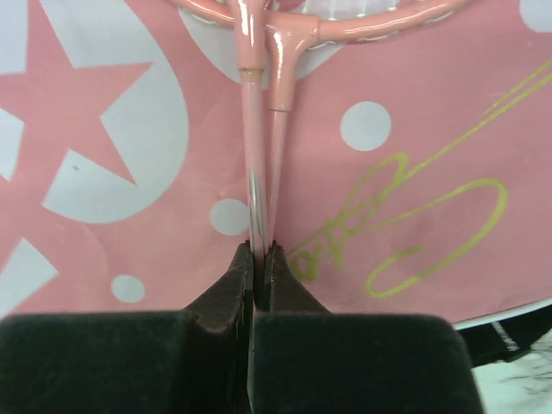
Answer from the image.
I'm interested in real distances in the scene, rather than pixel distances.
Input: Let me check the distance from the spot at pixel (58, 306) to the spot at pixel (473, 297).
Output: 19.1 cm
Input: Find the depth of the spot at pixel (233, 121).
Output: 13.1 cm
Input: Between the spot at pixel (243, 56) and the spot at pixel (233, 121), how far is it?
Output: 2.6 cm
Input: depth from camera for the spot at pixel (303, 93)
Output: 12.5 cm
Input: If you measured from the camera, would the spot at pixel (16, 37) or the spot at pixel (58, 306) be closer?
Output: The spot at pixel (16, 37)
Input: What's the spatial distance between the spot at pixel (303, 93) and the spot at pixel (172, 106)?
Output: 5.0 cm
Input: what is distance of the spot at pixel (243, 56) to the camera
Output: 11.2 cm
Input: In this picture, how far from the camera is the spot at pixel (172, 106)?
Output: 13.0 cm
